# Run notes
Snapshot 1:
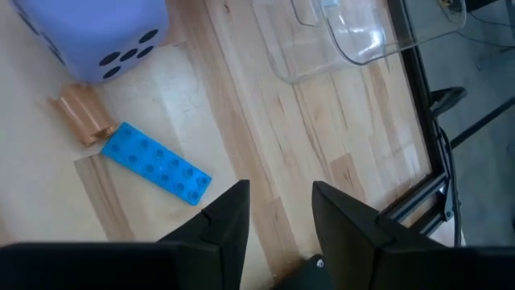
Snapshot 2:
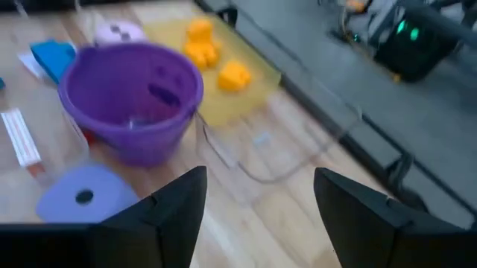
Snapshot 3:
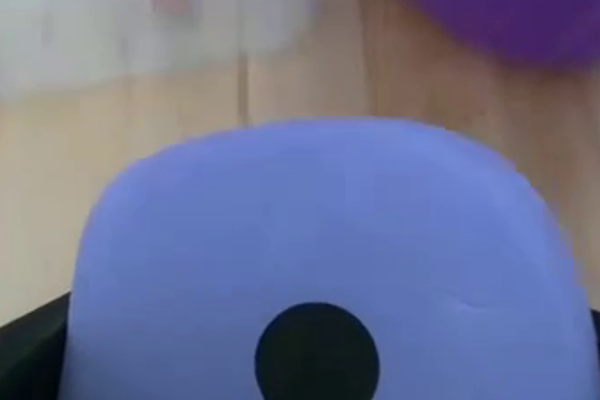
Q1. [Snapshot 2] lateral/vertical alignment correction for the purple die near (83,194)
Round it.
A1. Left by 0.18 metres / down by 0.10 metres.

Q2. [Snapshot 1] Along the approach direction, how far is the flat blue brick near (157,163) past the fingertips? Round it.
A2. 0.12 metres.

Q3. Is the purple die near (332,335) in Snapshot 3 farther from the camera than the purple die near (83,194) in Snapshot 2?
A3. No.

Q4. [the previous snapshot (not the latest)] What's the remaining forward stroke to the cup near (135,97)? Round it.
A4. 0.30 metres.

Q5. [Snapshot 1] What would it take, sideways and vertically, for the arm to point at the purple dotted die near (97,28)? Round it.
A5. Left by 0.11 metres / up by 0.07 metres.

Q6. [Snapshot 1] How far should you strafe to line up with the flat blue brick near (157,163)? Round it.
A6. Left by 0.10 metres.

